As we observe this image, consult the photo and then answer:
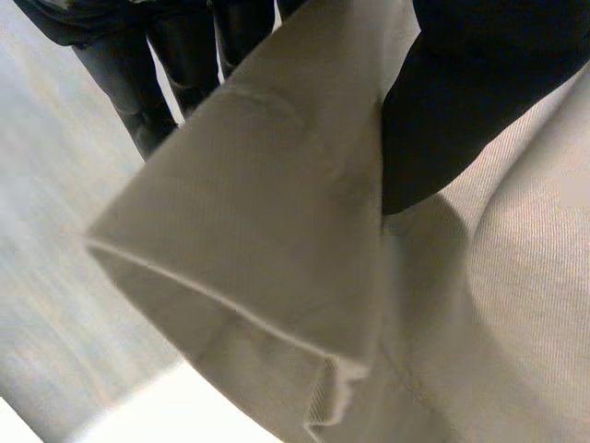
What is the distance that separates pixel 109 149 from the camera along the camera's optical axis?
1.661 ft

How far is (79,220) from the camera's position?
1.645 feet

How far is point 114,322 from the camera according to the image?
52.7cm

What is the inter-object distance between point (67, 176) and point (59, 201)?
3.6cm

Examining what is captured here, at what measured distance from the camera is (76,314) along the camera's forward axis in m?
0.51

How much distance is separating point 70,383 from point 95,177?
0.30m

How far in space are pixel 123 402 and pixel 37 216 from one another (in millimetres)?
299

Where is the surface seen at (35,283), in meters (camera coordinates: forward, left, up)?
(0.491, 0.357, -0.081)

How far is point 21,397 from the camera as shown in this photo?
1.629 ft

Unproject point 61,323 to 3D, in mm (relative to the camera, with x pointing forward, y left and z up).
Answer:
(505, 330, -139)

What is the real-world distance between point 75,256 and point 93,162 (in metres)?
0.13

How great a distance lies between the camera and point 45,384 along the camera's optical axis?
19.89 inches

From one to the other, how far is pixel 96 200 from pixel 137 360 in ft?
0.80

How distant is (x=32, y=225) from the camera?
48.4 centimetres

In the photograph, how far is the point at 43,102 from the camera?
1.564 feet

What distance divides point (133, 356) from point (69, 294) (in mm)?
129

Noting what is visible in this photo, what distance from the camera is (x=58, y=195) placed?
1.611 ft

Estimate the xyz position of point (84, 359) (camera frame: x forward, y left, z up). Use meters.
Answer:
(0.518, 0.306, -0.195)
